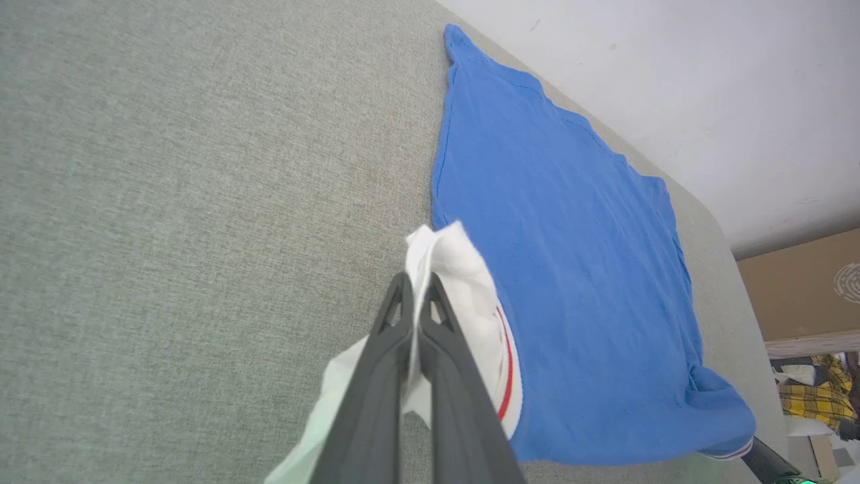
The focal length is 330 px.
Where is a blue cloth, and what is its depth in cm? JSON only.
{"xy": [568, 219], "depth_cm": 27.8}
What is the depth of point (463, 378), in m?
0.066
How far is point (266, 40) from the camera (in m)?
0.202
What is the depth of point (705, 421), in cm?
24.1
